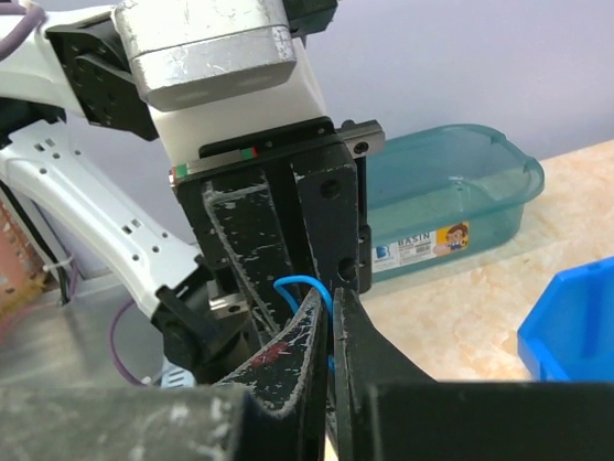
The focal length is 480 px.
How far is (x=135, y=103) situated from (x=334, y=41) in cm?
46.3

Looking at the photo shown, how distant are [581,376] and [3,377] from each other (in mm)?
667

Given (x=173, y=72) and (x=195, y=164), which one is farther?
(x=195, y=164)

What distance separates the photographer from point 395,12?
64.6 centimetres

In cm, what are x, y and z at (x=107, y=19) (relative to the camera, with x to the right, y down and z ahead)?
(-10.8, -11.5, 26.9)

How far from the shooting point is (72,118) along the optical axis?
672mm

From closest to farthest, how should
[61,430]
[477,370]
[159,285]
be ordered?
[61,430] → [159,285] → [477,370]

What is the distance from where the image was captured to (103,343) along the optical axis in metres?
0.637

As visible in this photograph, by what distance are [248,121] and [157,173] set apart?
602 mm

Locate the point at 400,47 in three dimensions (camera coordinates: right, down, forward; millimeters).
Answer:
(135, -261, 672)

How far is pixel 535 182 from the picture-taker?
1.807 feet

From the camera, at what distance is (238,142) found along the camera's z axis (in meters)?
0.167

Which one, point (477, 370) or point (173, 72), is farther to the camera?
point (477, 370)

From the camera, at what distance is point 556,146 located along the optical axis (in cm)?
78.3

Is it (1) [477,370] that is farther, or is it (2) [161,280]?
(1) [477,370]

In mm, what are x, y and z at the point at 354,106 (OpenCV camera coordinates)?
(72, -185, 708)

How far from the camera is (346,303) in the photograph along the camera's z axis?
0.126 m

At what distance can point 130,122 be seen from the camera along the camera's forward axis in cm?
27.3

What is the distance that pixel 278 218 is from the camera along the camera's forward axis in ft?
0.542

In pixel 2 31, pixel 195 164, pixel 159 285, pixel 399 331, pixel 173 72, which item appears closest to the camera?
pixel 173 72

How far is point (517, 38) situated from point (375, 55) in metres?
0.219

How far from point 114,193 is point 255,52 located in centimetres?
36.1

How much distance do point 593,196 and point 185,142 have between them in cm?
63.9
